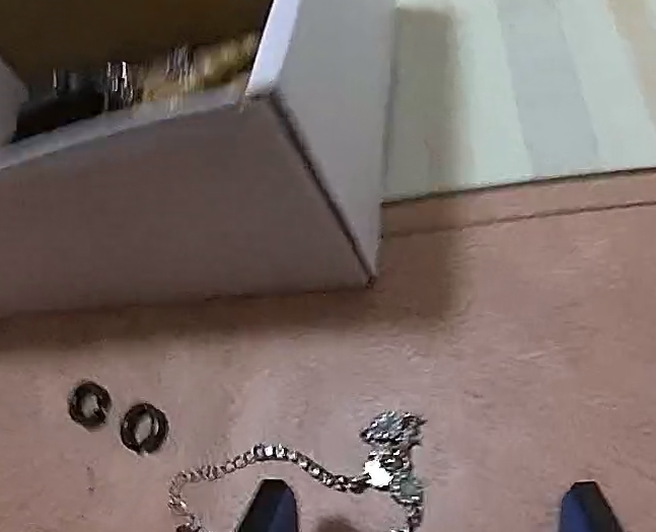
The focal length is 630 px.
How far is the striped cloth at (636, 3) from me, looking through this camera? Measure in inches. 7.1 in
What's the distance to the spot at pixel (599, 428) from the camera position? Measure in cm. 12.2 cm
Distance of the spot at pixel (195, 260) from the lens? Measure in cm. 15.5 cm
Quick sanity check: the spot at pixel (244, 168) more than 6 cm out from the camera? yes
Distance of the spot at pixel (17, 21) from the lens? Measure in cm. 22.6 cm
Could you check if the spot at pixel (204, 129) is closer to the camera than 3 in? no
